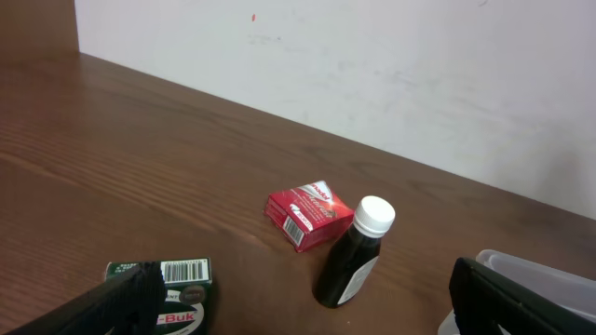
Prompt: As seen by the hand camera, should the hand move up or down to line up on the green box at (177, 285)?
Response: down

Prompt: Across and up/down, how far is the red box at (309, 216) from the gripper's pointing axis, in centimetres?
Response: right: 1.0 centimetres, then down: 12.0 centimetres

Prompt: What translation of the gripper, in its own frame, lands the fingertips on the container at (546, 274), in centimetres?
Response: right: 21.0 centimetres, then down: 12.1 centimetres, then forward: 11.9 centimetres

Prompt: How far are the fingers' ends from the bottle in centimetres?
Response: approx. 17.0 centimetres

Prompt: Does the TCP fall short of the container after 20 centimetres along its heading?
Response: no

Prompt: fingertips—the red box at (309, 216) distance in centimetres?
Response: approx. 23.6 centimetres

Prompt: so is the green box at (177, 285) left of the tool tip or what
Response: yes

